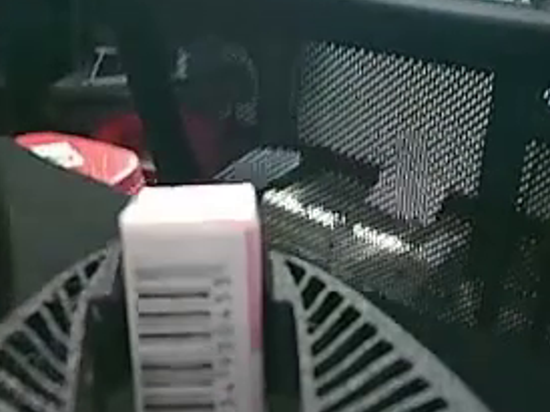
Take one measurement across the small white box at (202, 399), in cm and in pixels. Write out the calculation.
Physical size: about 1.7 cm
Opposite edges: (135, 402), (263, 397)
Size in the image = sqrt((263 - 135)^2 + (402 - 397)^2) = 128 px
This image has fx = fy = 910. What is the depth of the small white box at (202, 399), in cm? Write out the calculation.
Depth = focal length * physical size / size in the image = 910 * 1.7 / 128 = 12.1 cm
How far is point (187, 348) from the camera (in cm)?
12.0
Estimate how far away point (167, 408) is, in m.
0.12
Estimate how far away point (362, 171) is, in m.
0.54
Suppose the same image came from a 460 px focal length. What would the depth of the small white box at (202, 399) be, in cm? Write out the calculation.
Depth = focal length * physical size / size in the image = 460 * 1.7 / 128 = 6.1 cm
